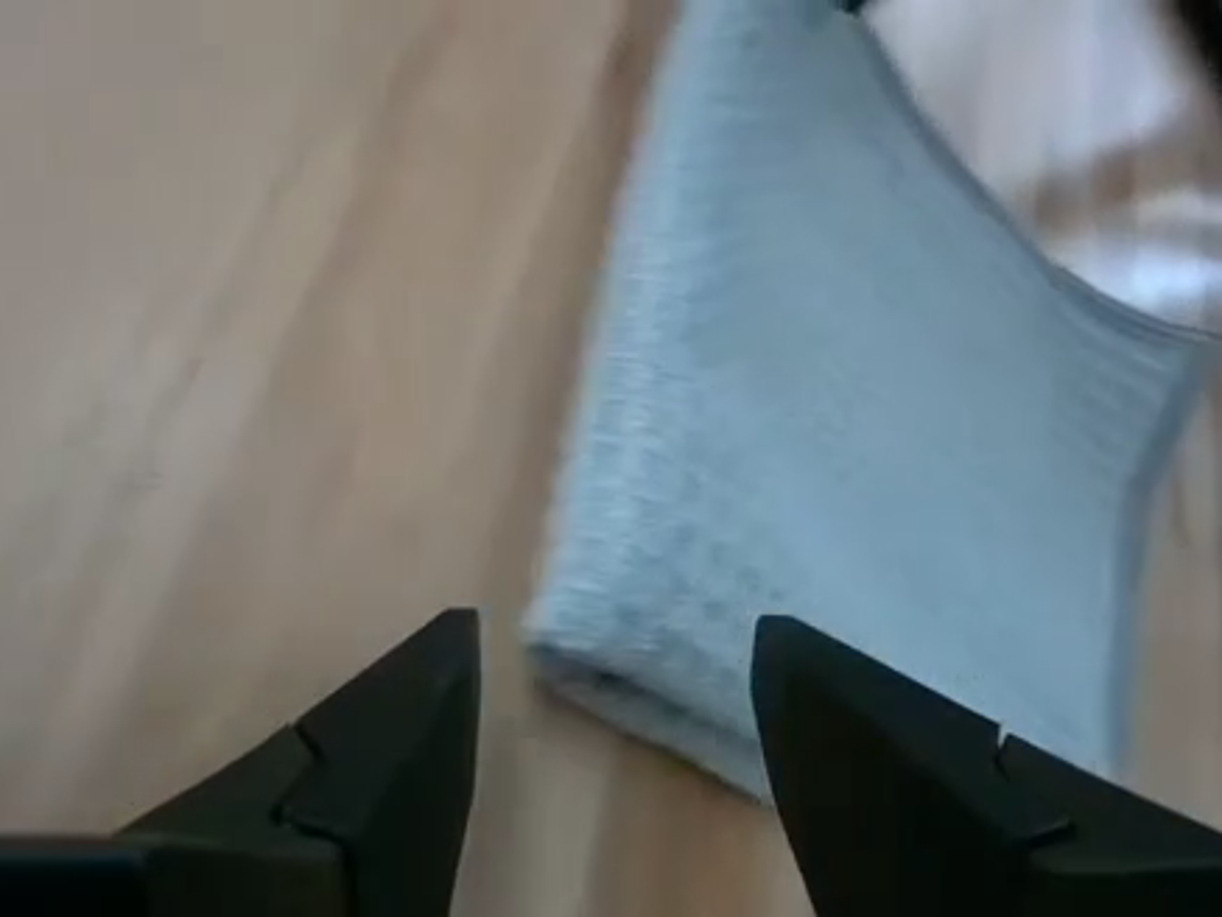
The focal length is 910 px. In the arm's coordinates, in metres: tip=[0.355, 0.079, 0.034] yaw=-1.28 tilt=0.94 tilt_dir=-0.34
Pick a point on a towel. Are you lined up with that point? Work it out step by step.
Towel: pixel (882, 409)
Where the gripper would land if lowered vertically: (504, 698)
Gap right in the picture ~ 0.096 m
Gap up in the picture ~ 0.073 m
Picture right, in the arm's axes = (cos(yaw), sin(yaw)) = (cos(-1.28), sin(-1.28)) = (0.287, -0.958)
Picture up, in the arm's axes = (-sin(yaw), cos(yaw)) = (0.958, 0.287)
Move = gap right * picture right + gap up * picture up = 0.096 * (0.287, -0.958) + 0.073 * (0.958, 0.287) = (0.097, -0.071) m
Goal = tip + move = (0.355, 0.079) + (0.097, -0.071) = (0.452, 0.008) m
Length of the move = sqrt(0.097**2 + (-0.071)**2) = 0.120 m
Lined up (within 0.02 m)? 0.120 >= 0.02, so no
